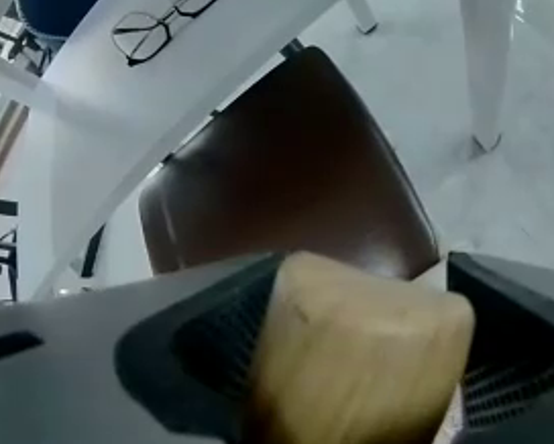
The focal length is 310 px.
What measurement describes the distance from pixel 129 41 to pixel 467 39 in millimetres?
396

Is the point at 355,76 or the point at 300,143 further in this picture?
the point at 355,76

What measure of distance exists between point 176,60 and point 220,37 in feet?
0.178

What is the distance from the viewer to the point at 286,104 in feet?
1.264

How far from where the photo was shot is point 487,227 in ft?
1.853

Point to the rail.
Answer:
[347,377]

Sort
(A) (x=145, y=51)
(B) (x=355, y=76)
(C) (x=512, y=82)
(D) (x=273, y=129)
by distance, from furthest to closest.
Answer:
(B) (x=355, y=76) → (C) (x=512, y=82) → (D) (x=273, y=129) → (A) (x=145, y=51)

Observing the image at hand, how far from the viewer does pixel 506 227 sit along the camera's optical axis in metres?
0.542

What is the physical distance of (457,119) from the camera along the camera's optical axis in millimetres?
602

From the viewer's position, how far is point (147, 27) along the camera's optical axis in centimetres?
29.5

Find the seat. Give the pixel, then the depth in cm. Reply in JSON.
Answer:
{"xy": [278, 172], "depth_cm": 38.6}

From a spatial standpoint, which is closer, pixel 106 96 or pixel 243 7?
pixel 243 7

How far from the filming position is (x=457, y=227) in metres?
0.604

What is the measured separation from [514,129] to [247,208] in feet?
1.922

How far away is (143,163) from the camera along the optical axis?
26.7 centimetres

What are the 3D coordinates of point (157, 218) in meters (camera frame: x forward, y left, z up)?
(0.506, 0.186, -0.001)

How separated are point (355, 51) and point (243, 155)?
0.588m

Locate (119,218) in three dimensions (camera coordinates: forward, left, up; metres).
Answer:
(1.351, 0.668, -0.015)

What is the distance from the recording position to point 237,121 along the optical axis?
434 mm
